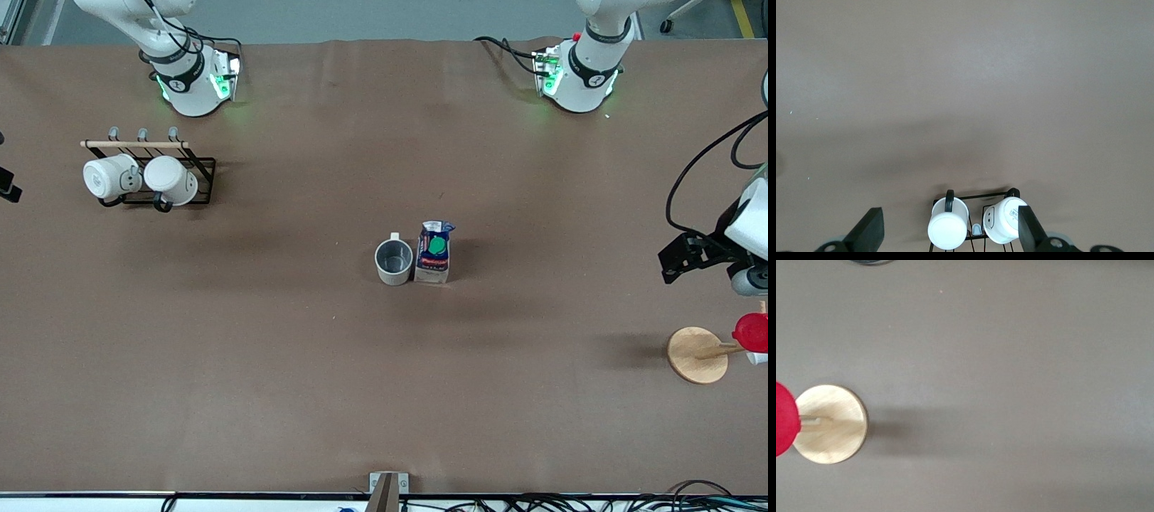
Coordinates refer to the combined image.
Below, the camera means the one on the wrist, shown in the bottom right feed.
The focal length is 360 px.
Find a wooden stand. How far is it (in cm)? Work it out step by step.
Position in the image: (831, 425)
Endpoints: (828, 464), (834, 385)
Size in pixels = sqrt((834 - 828)^2 + (464 - 385)^2) = 79 px
True size: about 12.5 cm
Depth = focal length * true size / size in pixels = 360 * 12.5 / 79 = 57.0 cm
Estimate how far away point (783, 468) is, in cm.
57.3
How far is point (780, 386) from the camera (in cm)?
29.6
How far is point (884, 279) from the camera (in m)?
0.568
